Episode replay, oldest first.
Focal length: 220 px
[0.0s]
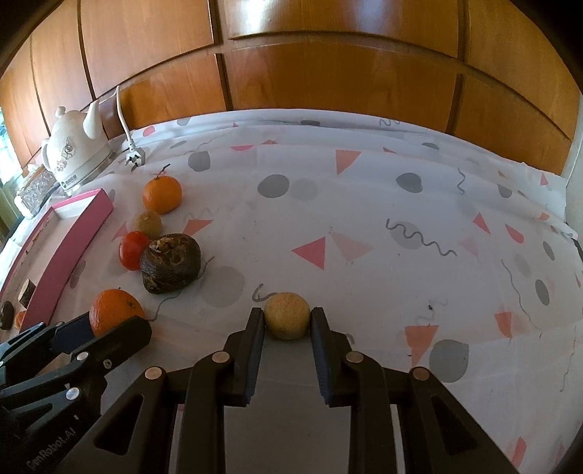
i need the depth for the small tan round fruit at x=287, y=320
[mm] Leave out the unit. 106
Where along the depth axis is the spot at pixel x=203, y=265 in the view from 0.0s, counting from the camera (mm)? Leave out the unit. 152
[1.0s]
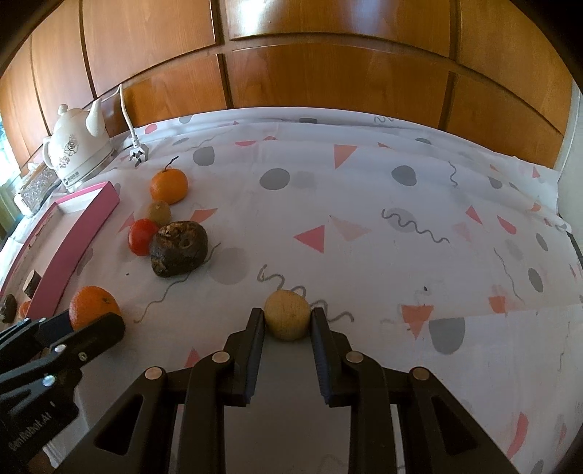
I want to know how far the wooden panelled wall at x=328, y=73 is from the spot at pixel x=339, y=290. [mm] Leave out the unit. 332
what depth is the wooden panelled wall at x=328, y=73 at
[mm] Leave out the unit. 262
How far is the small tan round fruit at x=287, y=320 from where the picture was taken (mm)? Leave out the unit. 106
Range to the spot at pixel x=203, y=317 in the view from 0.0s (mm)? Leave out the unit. 126
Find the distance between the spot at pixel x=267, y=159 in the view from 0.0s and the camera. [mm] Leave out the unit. 214
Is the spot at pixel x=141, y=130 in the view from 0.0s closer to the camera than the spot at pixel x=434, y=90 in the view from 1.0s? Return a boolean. false
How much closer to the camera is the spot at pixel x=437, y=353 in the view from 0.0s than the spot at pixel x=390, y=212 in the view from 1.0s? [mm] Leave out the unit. 79
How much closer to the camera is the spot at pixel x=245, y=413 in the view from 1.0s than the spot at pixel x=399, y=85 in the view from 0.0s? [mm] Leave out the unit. 144
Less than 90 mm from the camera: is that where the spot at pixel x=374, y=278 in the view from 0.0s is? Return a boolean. false
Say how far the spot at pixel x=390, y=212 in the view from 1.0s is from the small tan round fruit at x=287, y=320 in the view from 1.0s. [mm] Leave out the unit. 136
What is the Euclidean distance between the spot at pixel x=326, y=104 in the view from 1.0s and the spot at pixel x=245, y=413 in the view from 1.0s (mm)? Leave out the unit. 399
